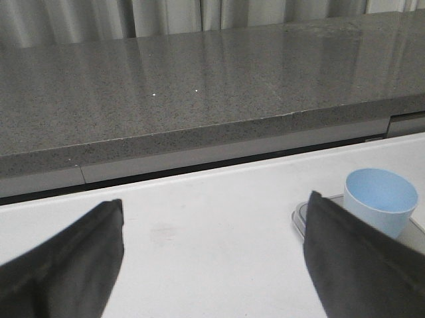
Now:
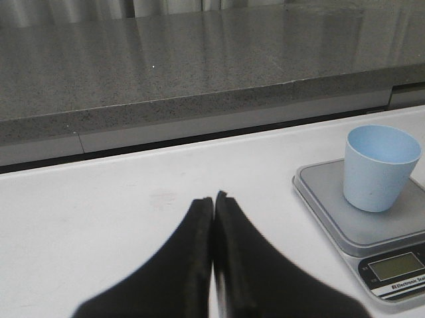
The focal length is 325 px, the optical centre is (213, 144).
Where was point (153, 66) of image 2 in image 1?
[154, 94]
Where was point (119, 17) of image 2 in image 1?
[120, 37]
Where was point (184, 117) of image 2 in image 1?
[184, 148]
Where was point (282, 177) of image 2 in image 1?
[282, 211]
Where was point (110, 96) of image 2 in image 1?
[112, 128]
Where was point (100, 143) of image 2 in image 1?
[101, 174]
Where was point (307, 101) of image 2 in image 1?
[306, 131]
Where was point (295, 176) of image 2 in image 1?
[295, 212]
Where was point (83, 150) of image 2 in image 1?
[84, 181]
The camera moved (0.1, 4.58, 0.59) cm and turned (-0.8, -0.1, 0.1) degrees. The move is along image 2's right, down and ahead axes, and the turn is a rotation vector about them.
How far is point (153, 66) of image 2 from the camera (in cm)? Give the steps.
Match in image 1: (154, 94)
Lens distortion: small
With the camera's turn undone = (154, 94) rotated by (0.8, 0.1, -0.1) degrees = (154, 89)
Parallax in y = 89 - 66 = 23 px
Pixels from centre = 89 - 144 = -55 px
Depth = (focal length * move down - pixels from centre * move ahead) / parallax = (325 * 4.58 - (-55) * 0.59) / 23 = (1488.5 - (-32.45)) / 23 = 1520.95 / 23 = 66.1 cm
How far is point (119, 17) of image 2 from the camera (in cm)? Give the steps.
Match in image 1: (120, 37)
Lens distortion: small
With the camera's turn undone = (120, 37) rotated by (0.8, 0.1, -0.1) degrees = (120, 32)
Parallax in y = 32 - 17 = 15 px
Pixels from centre = 32 - 144 = -112 px
Depth = (focal length * move down - pixels from centre * move ahead) / parallax = (325 * 4.58 - (-112) * 0.59) / 15 = (1488.5 - (-66.08)) / 15 = 1554.58 / 15 = 103.6 cm
